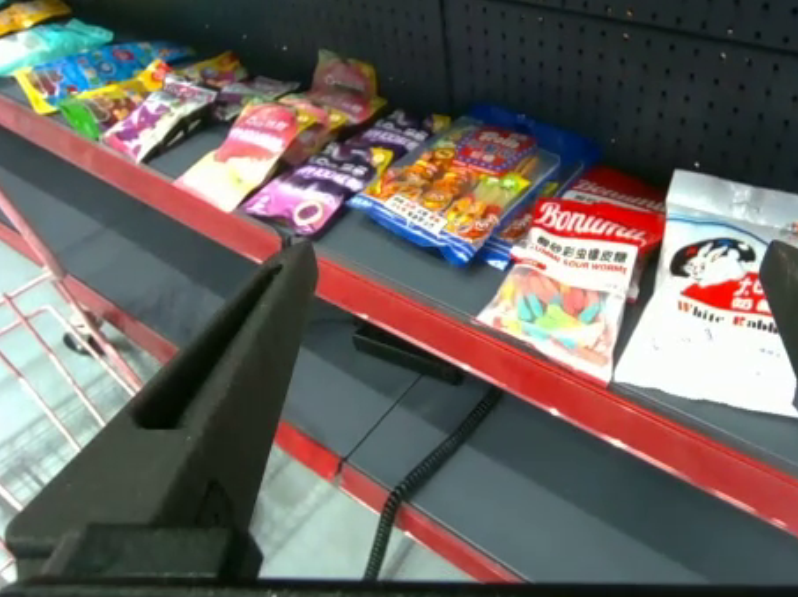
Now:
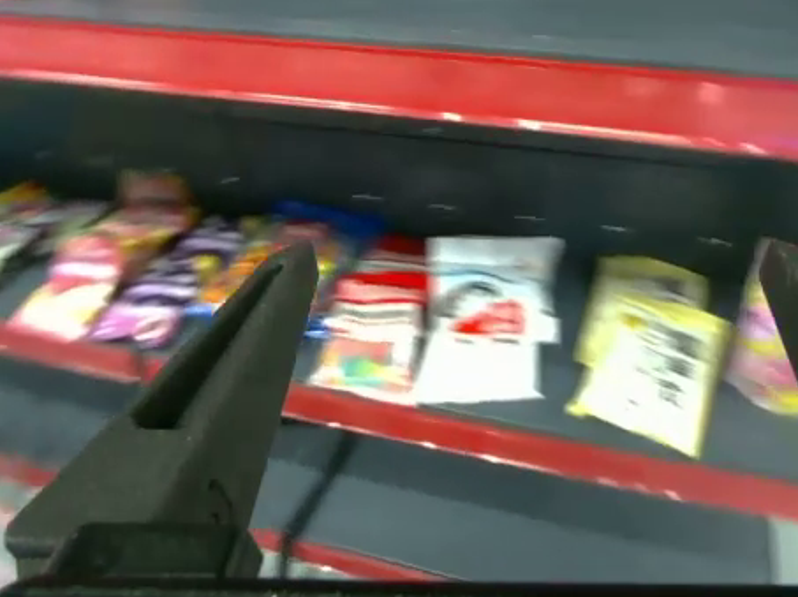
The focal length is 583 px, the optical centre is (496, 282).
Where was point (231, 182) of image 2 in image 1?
[429, 76]
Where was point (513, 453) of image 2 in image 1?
[744, 490]
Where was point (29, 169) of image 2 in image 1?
[231, 45]
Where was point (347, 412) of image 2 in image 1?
[511, 368]
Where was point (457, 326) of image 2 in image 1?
[693, 292]
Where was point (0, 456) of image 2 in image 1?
[149, 328]
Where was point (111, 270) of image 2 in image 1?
[283, 146]
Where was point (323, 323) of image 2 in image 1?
[509, 251]
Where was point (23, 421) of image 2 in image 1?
[176, 300]
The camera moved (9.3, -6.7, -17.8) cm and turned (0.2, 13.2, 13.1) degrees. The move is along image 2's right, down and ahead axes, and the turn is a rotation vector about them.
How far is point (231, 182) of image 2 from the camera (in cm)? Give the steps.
Same point in image 1: (429, 76)
Lens distortion: small
Without the rotation = (429, 76) rotated by (-0.2, -13.2, -13.1) degrees = (239, 103)
Disparity in y = 103 - 182 = -79 px
Pixels from centre = 103 - 282 = -179 px
Depth = (focal length × move down - pixels from centre × move ahead) / disparity = (583 × (-6.7) - (-179) × (-17.8)) / (-79) = (-3906.1 - 3186.2) / (-79) = -7092.3 / (-79) = 89.8 cm
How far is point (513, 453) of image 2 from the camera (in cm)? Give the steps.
Same point in image 1: (744, 490)
Lens distortion: small
Without the rotation = (744, 490) rotated by (-0.2, -13.2, -13.1) degrees = (635, 434)
Disparity in x = 635 - 513 = 122 px
Pixels from centre = 635 - 496 = 139 px
Depth = (focal length × move right - pixels from centre × move ahead) / disparity = (583 × 9.3 - 139 × (-17.8)) / 122 = (5421.9 - (-2474.2)) / 122 = 7896.1 / 122 = 64.7 cm
